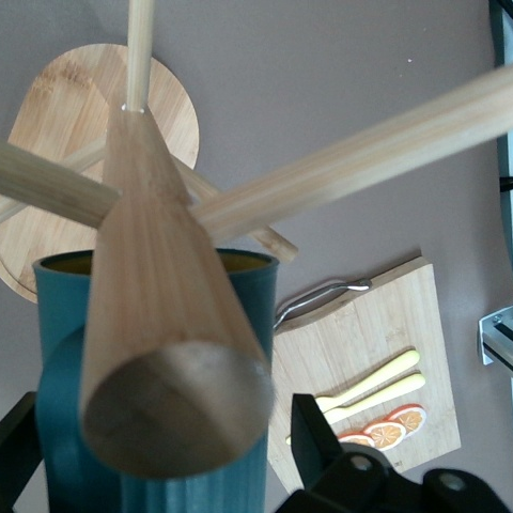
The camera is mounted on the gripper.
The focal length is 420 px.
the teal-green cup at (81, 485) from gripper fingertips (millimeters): 72
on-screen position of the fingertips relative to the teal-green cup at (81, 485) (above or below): above
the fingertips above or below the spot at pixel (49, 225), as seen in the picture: below
